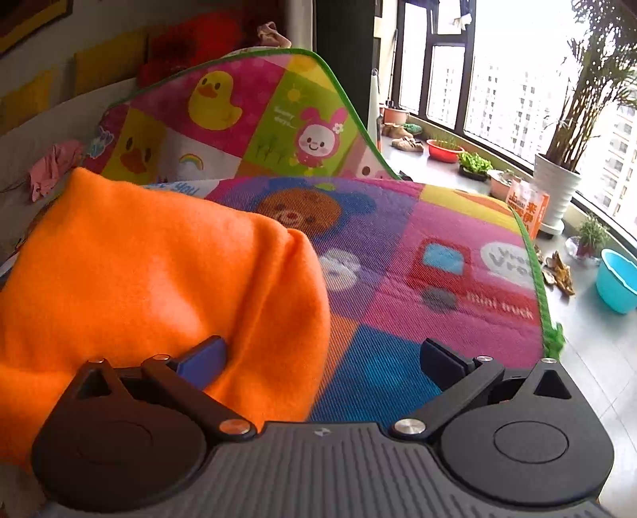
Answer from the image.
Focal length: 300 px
Looking through the camera, the spot at 446,301 is about 20.4 cm away.
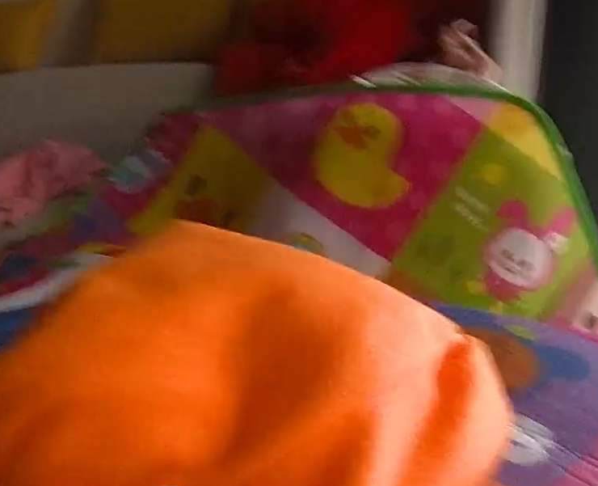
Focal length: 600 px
Looking through the camera, the spot at 367,100 is about 70.7 cm away.
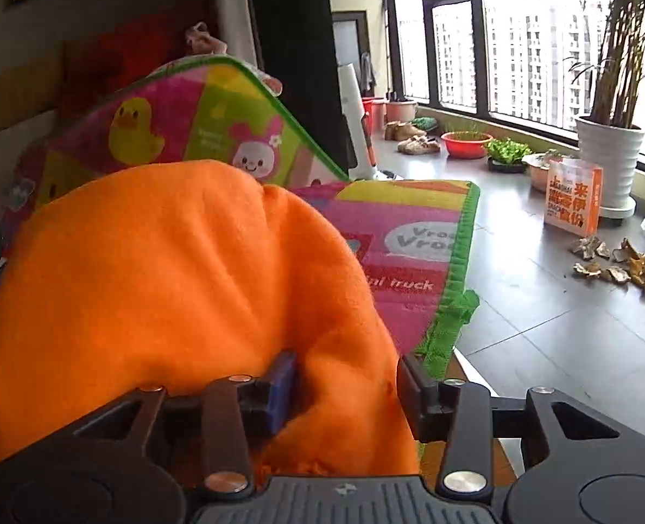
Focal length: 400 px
Looking through the camera, the spot at 590,445 is about 5.7 cm away.
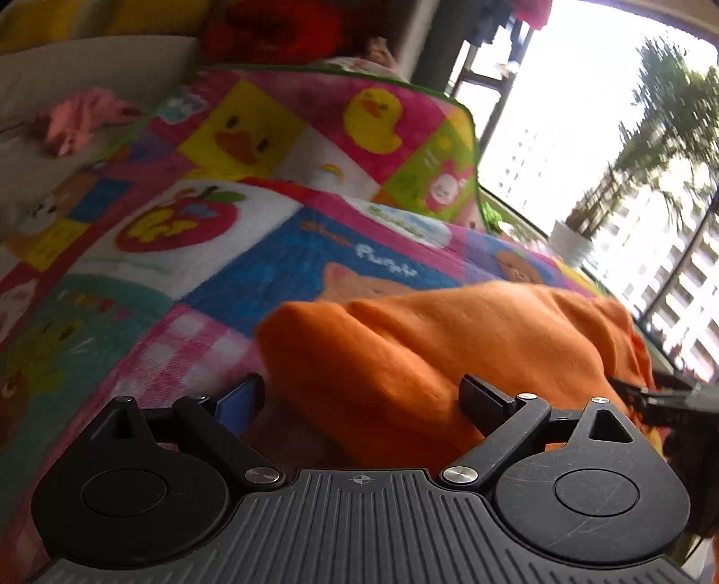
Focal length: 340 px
Looking through the camera, the spot at 278,276 is about 24.8 cm away.
